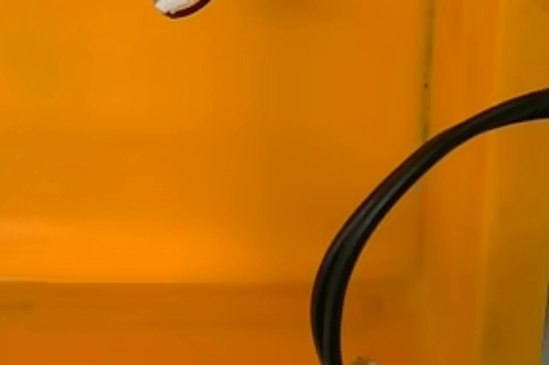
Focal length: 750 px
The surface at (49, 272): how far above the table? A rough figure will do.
0 mm

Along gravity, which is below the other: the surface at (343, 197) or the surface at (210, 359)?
the surface at (343, 197)

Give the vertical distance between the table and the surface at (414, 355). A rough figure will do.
36 mm

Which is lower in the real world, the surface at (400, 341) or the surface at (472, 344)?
the surface at (400, 341)

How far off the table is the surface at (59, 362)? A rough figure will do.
38 mm

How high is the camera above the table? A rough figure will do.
223 mm

